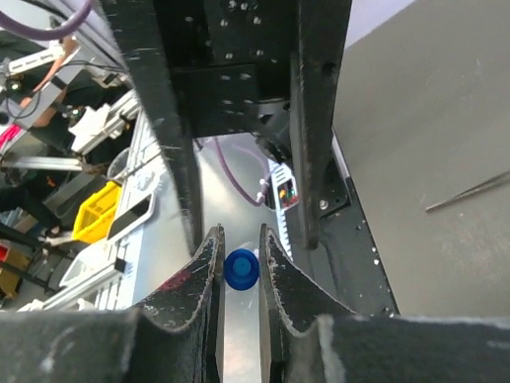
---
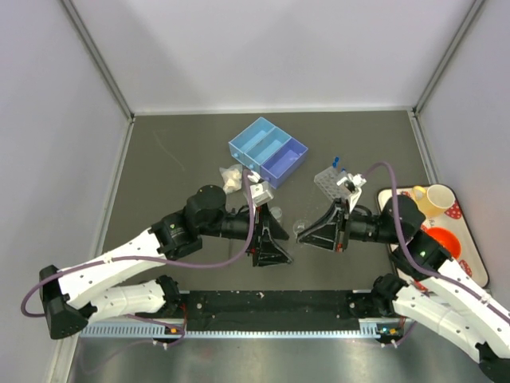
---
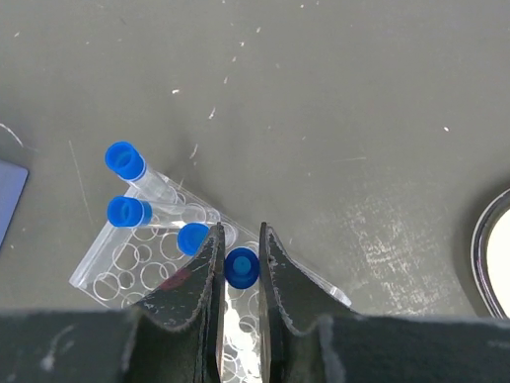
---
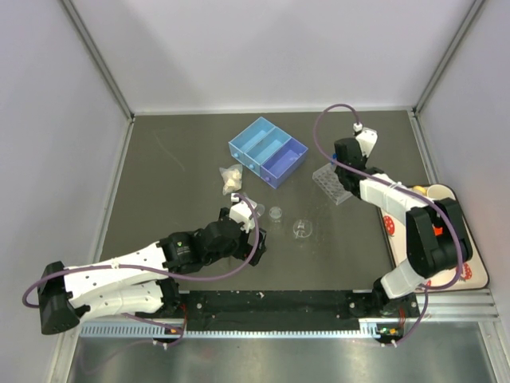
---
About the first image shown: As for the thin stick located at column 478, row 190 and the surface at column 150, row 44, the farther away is the thin stick located at column 478, row 190.
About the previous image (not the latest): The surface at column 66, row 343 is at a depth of 3.2 centimetres.
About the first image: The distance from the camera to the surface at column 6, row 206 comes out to 283.5 centimetres.
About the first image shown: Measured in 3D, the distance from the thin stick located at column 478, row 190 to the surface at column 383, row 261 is 13.1 centimetres.
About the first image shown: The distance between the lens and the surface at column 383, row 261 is 45.5 centimetres.
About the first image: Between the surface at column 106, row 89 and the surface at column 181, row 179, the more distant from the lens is the surface at column 106, row 89.
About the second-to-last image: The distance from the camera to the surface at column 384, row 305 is 23.2 centimetres.
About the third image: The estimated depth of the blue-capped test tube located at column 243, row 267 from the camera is 12.6 centimetres.
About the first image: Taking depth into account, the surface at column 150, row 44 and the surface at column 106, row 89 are 150.6 centimetres apart.
